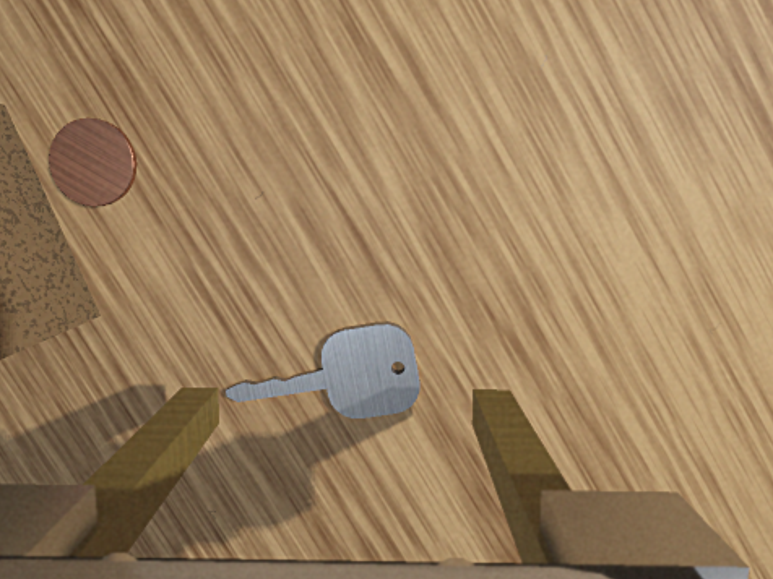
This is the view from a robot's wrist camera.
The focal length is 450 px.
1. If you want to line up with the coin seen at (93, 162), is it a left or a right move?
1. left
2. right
1
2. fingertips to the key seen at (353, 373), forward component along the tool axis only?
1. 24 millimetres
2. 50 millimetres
1
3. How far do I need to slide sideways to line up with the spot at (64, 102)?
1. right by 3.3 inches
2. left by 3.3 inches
2
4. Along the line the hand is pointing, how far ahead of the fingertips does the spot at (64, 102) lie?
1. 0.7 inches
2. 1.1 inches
2
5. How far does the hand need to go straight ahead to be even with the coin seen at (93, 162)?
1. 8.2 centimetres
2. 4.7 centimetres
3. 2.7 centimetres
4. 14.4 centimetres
3
